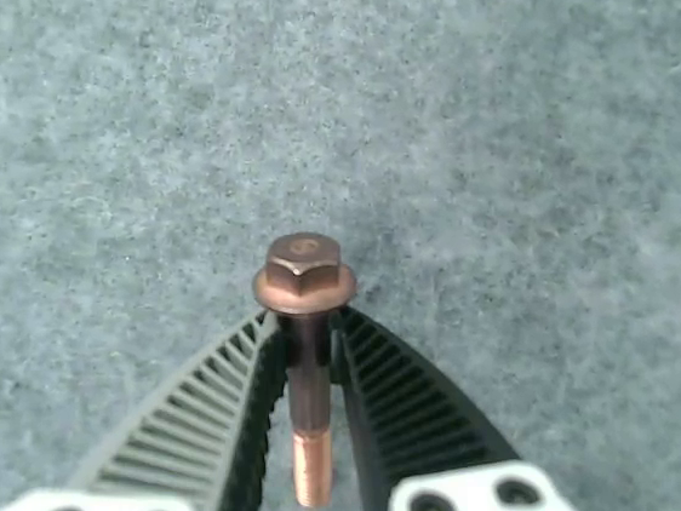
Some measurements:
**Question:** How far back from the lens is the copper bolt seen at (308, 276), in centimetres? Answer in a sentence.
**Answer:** The copper bolt seen at (308, 276) appears at a camera distance of 11.2 centimetres.

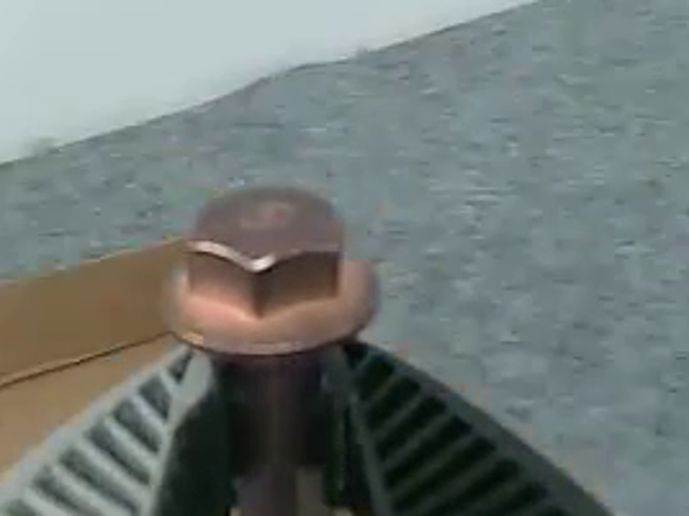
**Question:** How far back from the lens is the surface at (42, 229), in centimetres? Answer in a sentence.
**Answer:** The surface at (42, 229) appears at a camera distance of 42.7 centimetres.

